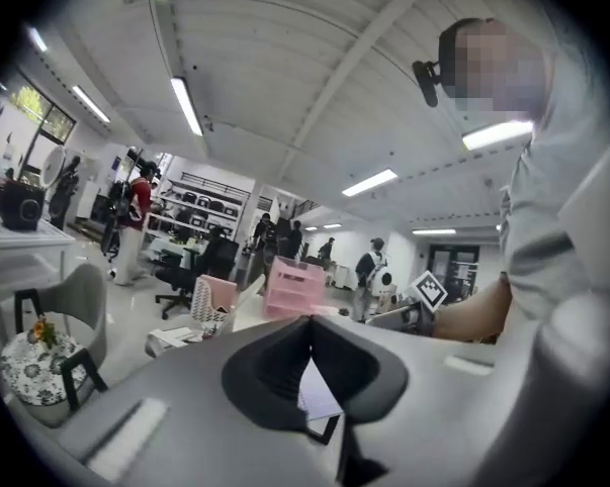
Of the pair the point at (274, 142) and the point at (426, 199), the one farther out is the point at (426, 199).
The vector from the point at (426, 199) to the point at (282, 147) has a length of 3.17 m.
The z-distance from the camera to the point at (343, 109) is 1.50 m.
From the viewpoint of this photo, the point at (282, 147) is 2.42 m away.
